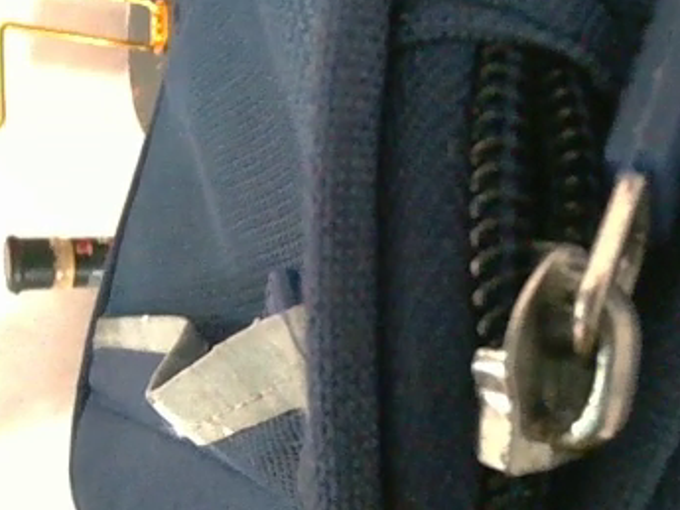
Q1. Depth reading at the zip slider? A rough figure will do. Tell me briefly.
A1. About 2 inches from the camera.

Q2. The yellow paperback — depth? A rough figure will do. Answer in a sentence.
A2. I'd need a view that shows the yellow paperback, and this one doesn't.

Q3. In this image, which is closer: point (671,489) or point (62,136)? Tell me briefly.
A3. Point (671,489), by the look of it.

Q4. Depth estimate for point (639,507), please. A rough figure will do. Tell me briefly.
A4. 2 inches.

